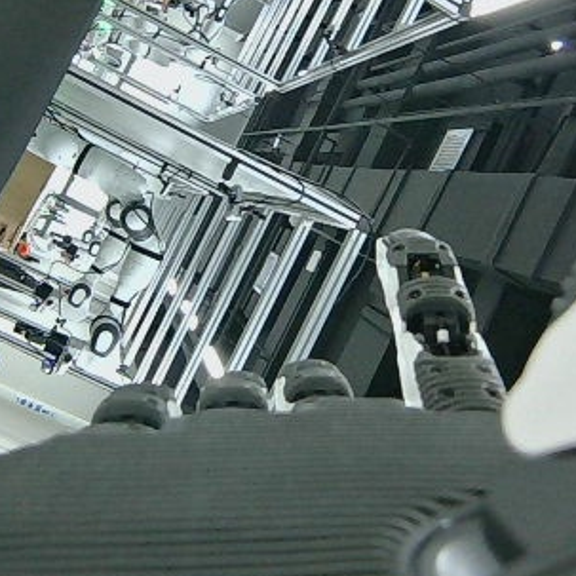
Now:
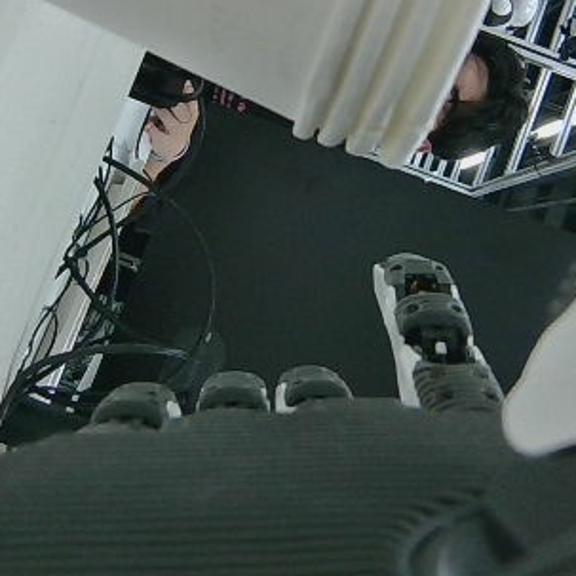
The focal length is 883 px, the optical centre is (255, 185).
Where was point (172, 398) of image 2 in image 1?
on the gripper
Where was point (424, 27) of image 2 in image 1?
out of view
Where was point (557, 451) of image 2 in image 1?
on the gripper
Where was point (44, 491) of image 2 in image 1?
on the gripper
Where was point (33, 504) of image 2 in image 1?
on the gripper
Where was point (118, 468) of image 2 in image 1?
on the gripper
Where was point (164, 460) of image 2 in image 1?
on the gripper
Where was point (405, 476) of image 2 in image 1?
on the gripper
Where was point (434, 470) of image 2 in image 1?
on the gripper
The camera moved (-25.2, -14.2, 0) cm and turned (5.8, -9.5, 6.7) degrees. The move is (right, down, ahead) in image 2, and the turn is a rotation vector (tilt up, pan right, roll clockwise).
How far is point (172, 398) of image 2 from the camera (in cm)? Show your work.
Same point in image 1: it moves with the camera, so can't triangulate
Depth by eye ≈ 15.7 cm
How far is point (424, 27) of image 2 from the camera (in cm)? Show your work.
Same point in image 1: out of view, so can't triangulate
Depth by eye ≈ 14.8 cm
